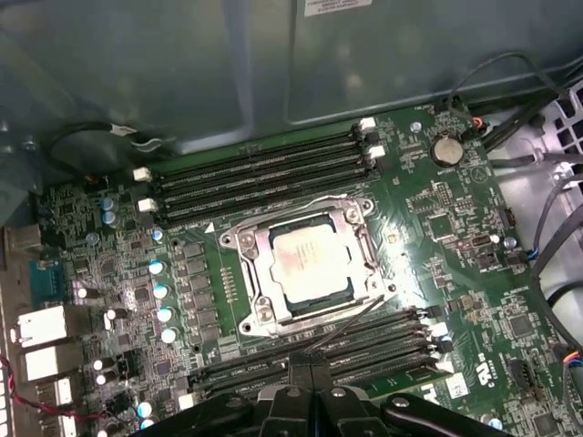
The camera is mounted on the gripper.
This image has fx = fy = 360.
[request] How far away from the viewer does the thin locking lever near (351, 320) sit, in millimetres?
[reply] 222 mm
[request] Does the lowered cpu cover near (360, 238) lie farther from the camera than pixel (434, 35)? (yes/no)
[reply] yes
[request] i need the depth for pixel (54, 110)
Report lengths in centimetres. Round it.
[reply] 17 cm
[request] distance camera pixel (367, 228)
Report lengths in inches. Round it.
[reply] 9 in
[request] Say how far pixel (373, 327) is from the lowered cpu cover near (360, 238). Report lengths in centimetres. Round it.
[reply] 5 cm
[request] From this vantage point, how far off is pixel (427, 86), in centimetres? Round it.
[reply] 24 cm
